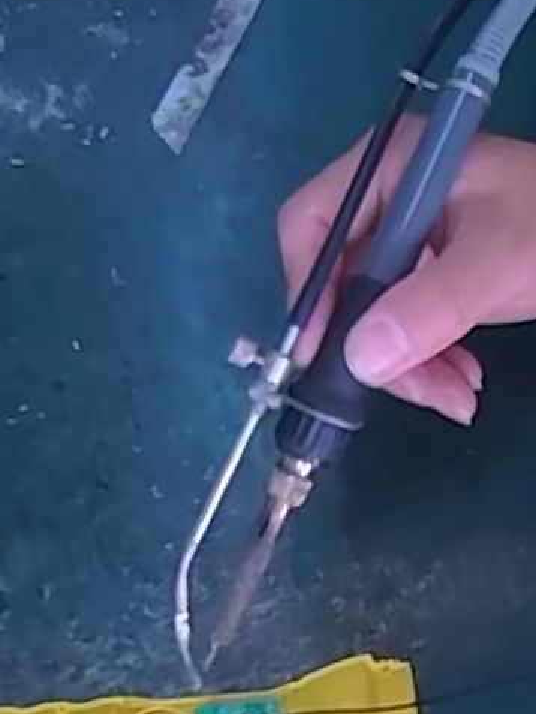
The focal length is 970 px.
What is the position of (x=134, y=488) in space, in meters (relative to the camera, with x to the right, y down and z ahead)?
(-0.046, 0.045, 0.343)

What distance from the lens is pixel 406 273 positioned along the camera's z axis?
26.5 centimetres

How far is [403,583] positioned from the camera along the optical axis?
32.2 centimetres

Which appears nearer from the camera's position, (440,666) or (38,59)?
(440,666)

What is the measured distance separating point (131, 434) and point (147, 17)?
187 millimetres

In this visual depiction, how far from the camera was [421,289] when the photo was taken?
10.03 inches

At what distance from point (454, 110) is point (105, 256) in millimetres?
165

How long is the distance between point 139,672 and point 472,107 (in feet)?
0.674

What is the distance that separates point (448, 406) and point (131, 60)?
222mm

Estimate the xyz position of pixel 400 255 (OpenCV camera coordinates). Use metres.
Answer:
(0.037, -0.028, 0.265)

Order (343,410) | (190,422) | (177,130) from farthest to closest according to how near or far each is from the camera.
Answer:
(177,130), (190,422), (343,410)

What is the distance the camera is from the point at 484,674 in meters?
0.308

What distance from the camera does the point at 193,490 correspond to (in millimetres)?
343

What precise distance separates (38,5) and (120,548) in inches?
9.48

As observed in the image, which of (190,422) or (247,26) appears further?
(247,26)

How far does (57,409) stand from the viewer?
35.7 centimetres

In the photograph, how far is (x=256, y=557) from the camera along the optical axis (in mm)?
272

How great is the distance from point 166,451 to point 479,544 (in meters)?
0.114

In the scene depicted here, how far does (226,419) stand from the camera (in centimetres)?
35.1

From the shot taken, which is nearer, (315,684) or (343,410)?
(343,410)

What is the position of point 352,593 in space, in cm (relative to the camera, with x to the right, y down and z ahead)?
(2.8, 7.8, 32.4)

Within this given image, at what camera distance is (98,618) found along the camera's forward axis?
1.083ft

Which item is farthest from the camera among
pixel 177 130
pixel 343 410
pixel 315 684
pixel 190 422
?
pixel 177 130
